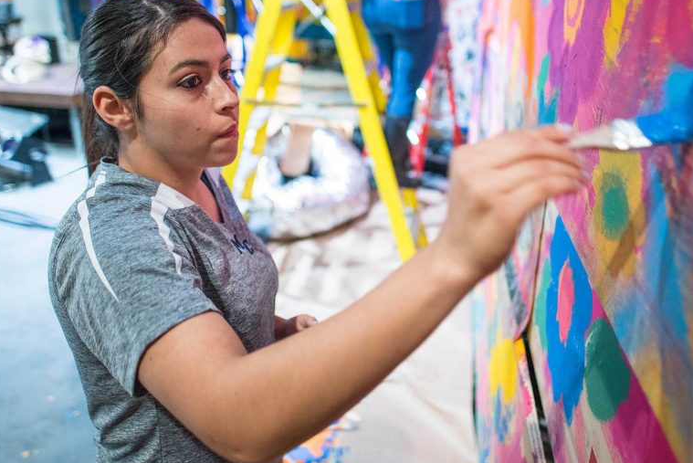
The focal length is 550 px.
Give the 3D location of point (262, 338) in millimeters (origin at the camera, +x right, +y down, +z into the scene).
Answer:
(-134, 171, 890)

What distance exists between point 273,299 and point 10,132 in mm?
3214

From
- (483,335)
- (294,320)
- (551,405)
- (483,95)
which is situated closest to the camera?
(551,405)

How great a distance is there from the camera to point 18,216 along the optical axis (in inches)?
115

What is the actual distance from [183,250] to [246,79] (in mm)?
1474

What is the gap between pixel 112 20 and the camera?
2.68 feet

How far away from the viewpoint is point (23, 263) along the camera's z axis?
8.27ft

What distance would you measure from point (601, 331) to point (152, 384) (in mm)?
478

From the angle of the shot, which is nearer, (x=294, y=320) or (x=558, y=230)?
(x=558, y=230)

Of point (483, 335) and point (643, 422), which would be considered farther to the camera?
point (483, 335)

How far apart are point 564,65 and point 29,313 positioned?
212 cm

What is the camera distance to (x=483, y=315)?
174 centimetres

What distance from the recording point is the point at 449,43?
312 cm

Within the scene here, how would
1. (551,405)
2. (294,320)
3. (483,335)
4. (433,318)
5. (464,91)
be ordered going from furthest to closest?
(464,91)
(483,335)
(294,320)
(551,405)
(433,318)

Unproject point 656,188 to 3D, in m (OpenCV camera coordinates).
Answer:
(0.27, -0.04, 0.47)

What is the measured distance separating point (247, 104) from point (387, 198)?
2.10ft

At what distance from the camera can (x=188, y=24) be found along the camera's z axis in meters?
0.81

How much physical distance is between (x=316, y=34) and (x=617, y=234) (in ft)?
15.1

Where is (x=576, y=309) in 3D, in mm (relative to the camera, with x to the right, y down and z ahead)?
(299, 101, 711)

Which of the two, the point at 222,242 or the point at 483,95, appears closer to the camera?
the point at 222,242

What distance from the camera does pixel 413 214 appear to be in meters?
2.46

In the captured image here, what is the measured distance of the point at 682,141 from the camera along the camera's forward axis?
16.6 inches

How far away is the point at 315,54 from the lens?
6.24m
